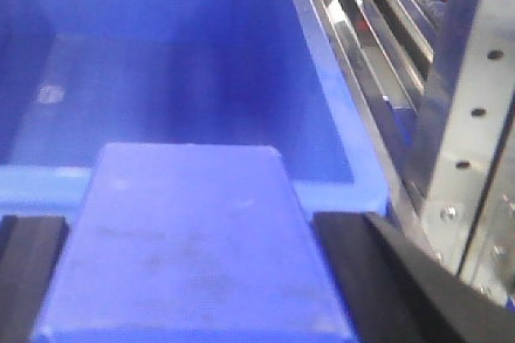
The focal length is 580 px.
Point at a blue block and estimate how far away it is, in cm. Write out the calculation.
Position in the image: (193, 287)
Edges: (56, 269), (327, 269)
Span in the image = 327 - 56 = 271 px
Physical span ≈ 3.8 cm
Distance = focal length · physical span / span in the image = 580 · 3.8 / 271 = 8.1 cm
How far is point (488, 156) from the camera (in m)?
0.479
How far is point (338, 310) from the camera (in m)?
0.082
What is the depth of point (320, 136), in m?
0.432
